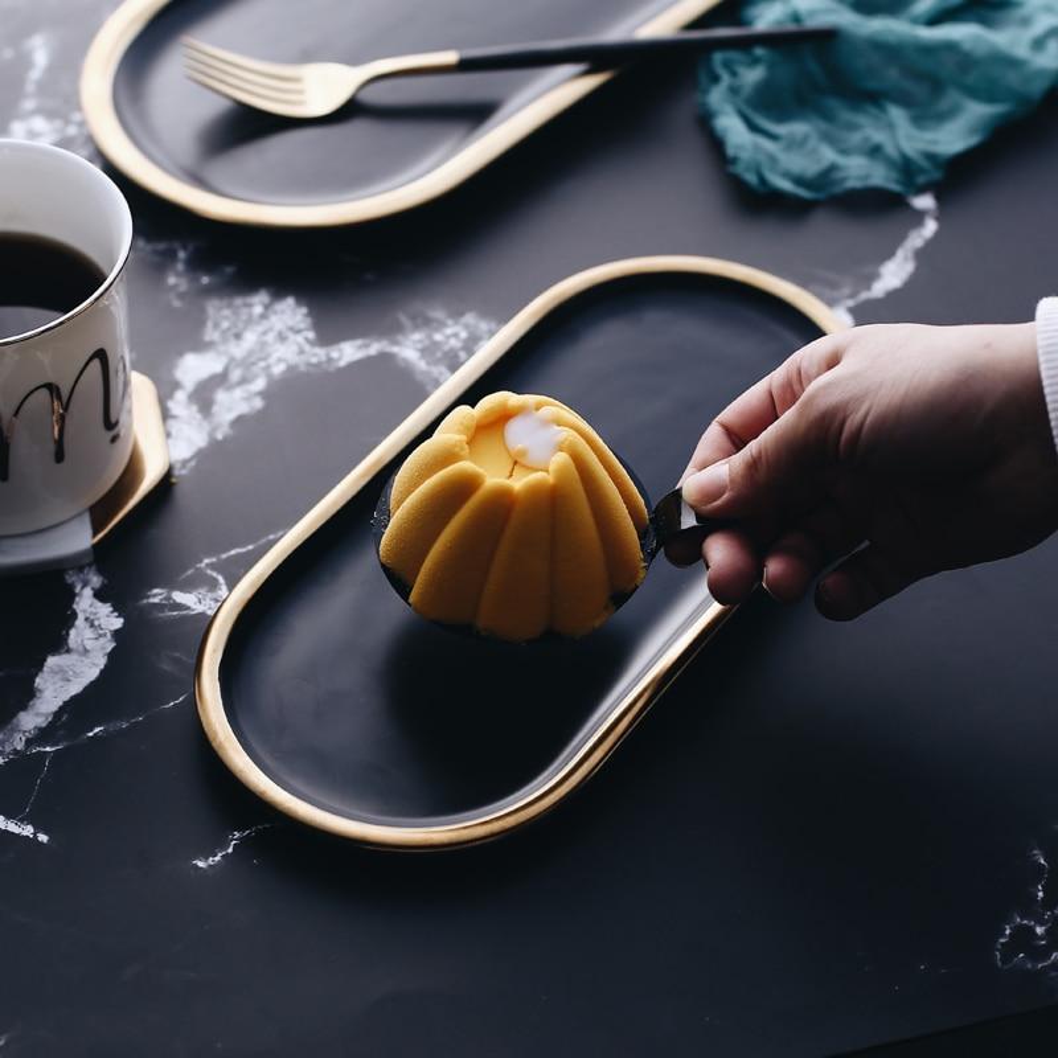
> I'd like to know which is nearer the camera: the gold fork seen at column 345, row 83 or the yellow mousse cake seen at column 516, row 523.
The yellow mousse cake.
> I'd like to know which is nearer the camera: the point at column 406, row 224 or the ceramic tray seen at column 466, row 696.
The ceramic tray seen at column 466, row 696.
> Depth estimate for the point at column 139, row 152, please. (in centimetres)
The depth is 65.9 cm.
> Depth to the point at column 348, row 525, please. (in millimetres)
The depth is 588 mm.
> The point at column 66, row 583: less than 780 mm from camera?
yes
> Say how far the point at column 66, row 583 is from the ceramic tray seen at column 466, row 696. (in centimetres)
My estimate is 11.8 cm.
